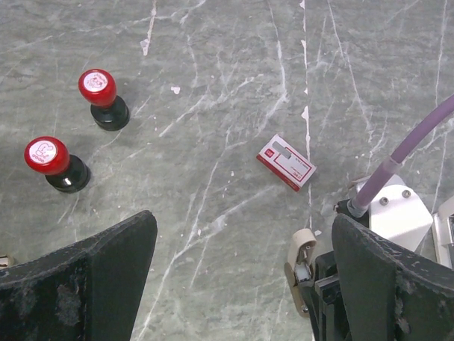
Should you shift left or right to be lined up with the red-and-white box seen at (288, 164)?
right

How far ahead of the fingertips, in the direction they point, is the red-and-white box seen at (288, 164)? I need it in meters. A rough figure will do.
0.19

